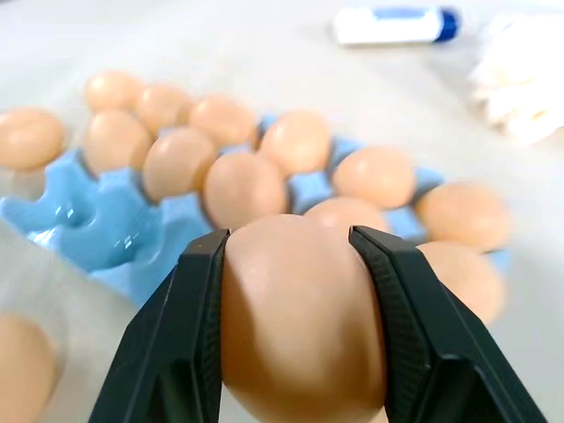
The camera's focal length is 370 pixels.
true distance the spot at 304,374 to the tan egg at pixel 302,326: 0.9 cm
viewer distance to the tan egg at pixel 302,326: 7.0 cm
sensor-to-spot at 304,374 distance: 6.9 cm
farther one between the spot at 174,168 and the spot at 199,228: the spot at 174,168
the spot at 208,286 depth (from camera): 6.9 cm
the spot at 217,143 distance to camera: 24.8 cm
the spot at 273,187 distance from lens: 21.3 cm
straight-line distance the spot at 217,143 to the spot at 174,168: 3.8 cm
